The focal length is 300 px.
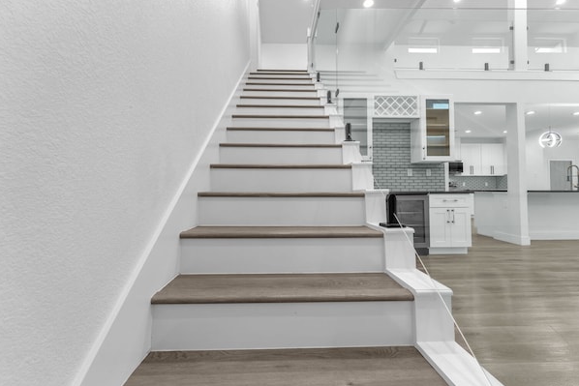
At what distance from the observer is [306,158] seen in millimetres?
2032

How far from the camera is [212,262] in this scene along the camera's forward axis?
125 cm

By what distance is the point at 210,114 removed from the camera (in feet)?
6.16

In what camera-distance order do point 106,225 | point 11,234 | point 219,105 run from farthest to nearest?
point 219,105 → point 106,225 → point 11,234

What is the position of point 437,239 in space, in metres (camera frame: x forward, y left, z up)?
(1.32, -0.65, -0.21)

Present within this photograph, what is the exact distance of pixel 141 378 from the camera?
2.68 ft

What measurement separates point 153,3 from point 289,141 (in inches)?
54.3

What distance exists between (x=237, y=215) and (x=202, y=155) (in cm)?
39

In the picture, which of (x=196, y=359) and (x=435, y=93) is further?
(x=435, y=93)

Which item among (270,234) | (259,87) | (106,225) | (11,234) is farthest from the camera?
(259,87)

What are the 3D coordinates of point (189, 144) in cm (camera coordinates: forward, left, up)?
(144, 50, 24)

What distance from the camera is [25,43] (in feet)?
1.63

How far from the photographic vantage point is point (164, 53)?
1.11m

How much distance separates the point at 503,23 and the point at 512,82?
447mm

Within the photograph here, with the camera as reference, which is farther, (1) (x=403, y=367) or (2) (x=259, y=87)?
(2) (x=259, y=87)

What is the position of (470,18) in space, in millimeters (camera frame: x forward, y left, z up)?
(1608, -969, 937)

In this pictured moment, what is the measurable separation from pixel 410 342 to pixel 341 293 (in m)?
0.28

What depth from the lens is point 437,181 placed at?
69.6 inches

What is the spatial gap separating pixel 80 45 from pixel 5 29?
0.19 metres

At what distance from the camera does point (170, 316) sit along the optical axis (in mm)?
975

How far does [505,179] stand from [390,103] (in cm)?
68

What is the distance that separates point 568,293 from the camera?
1.11 meters

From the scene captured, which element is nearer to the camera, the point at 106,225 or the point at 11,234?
the point at 11,234
